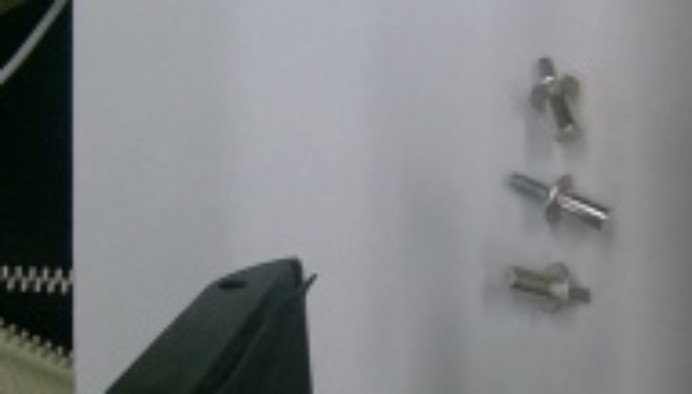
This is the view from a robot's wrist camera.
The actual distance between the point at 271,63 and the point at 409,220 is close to 3.8 centimetres.
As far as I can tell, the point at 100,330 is 15.4 centimetres from the camera.
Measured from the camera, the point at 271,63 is 15.1 centimetres away.
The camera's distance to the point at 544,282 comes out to 13.9 centimetres.
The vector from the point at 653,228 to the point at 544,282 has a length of 2.2 centimetres.
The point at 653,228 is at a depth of 13.7 centimetres.
